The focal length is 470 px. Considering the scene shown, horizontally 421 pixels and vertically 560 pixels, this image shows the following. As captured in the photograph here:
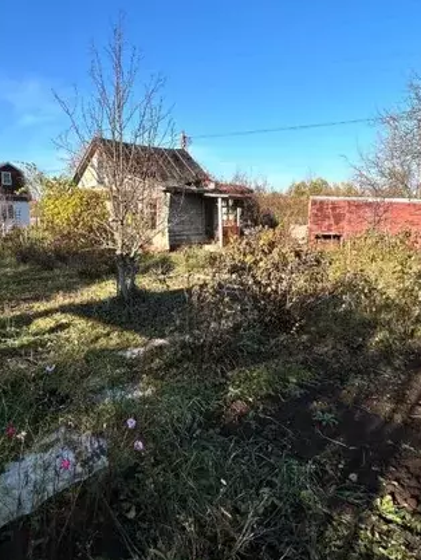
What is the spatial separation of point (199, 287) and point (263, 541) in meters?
4.32

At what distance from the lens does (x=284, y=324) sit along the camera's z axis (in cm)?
623

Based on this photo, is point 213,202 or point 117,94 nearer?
point 117,94

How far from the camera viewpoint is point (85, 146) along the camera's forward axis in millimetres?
8651

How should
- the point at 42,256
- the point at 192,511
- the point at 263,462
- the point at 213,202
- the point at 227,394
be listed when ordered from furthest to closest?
the point at 213,202 > the point at 42,256 > the point at 227,394 > the point at 263,462 > the point at 192,511

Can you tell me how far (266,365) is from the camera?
5008mm

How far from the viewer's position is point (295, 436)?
371 cm

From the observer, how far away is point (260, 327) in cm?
600

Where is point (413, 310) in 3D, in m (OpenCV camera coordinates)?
(2.94, 0.43, 7.34)

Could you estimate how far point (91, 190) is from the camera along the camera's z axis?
16134 mm

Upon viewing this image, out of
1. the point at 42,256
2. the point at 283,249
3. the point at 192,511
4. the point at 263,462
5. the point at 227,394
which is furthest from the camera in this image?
the point at 42,256

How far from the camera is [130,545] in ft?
7.82

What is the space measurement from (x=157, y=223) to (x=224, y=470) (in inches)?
316

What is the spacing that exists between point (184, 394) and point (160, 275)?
8417mm

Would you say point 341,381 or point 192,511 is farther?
point 341,381

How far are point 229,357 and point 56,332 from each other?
2.83 metres

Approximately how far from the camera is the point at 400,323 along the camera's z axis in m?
6.91

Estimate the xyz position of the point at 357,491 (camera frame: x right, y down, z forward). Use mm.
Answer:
(884, 1302, 3068)

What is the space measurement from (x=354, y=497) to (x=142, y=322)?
190 inches

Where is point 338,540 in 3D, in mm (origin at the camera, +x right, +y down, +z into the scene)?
(650, 1360, 2588)

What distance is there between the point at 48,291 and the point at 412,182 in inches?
629

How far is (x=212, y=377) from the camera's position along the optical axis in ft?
15.5

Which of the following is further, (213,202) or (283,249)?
(213,202)
